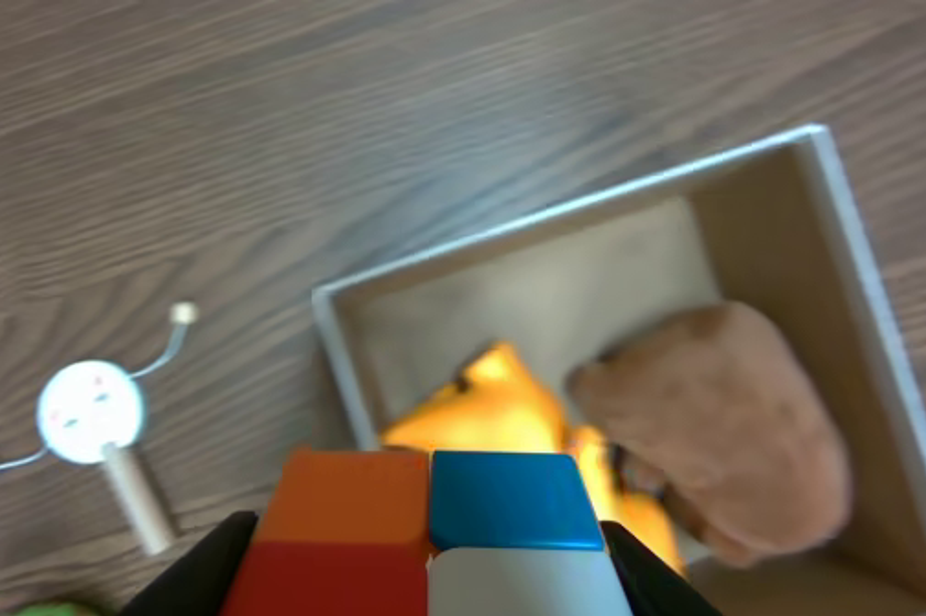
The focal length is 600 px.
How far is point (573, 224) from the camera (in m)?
0.264
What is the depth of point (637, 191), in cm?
21.5
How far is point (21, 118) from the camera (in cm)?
30.3
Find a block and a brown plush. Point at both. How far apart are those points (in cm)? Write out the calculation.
Block: pixel (508, 497), depth ≈ 8.6 cm
Brown plush: pixel (705, 400), depth ≈ 22.8 cm
Offset in the image plane ≈ 9.4 cm
Depth offset = 22.8 - 8.6 = 14.2 cm
Total distance = √(offset in the image plane² + depth offset²) = √(9.4² + 14.2²) = 17.0 cm
